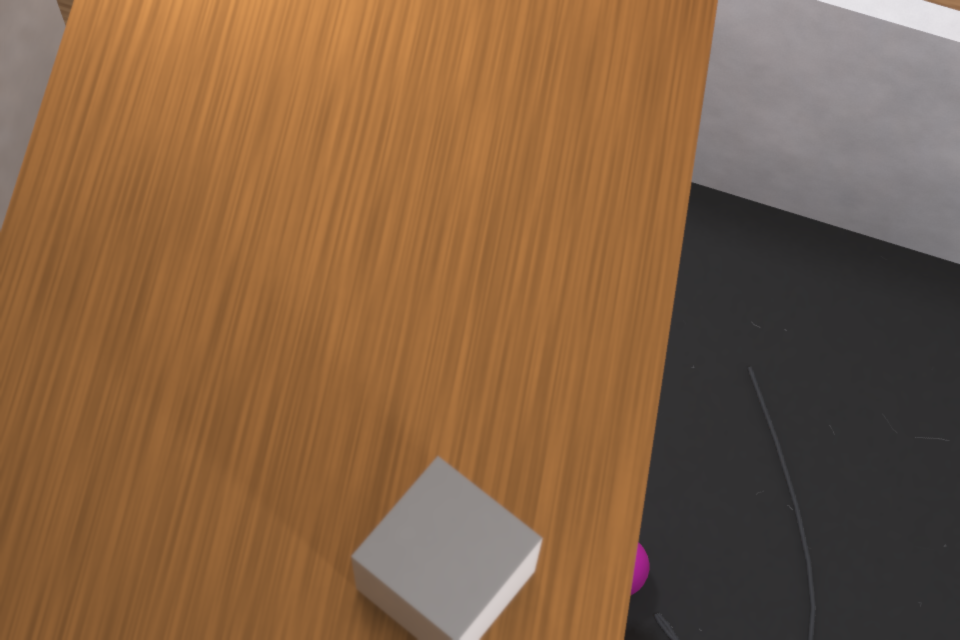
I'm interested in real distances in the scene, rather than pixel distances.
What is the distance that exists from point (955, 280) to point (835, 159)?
0.139m

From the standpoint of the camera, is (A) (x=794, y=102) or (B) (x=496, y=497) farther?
(A) (x=794, y=102)

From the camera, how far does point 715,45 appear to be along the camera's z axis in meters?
1.045

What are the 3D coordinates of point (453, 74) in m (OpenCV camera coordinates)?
(-0.008, -0.070, 0.492)

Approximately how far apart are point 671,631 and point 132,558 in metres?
0.691

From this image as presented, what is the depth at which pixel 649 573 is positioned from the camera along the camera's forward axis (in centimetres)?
109.7

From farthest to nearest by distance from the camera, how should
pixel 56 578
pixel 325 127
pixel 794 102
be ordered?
pixel 794 102 > pixel 325 127 > pixel 56 578

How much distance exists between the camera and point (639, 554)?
1066 millimetres

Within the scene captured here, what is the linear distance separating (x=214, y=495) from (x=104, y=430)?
0.034m

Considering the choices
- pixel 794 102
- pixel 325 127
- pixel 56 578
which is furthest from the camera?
pixel 794 102

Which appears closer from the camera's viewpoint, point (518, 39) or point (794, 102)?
point (518, 39)

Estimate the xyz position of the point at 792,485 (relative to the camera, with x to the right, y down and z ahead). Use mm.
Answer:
(204, 108, 1120)

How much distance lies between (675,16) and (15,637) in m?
0.252

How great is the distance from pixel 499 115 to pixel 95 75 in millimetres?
116

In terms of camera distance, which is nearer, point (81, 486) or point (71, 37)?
point (81, 486)

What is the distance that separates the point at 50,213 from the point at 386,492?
0.123 m

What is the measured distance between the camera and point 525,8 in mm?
502

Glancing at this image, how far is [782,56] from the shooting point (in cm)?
103.2

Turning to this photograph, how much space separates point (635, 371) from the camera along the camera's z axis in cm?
45.9

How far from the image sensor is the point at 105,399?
45.2 centimetres

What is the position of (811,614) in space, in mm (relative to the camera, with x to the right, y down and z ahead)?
(210, 187, 1087)

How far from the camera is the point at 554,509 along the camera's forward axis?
0.444m

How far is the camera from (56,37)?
133.6 cm
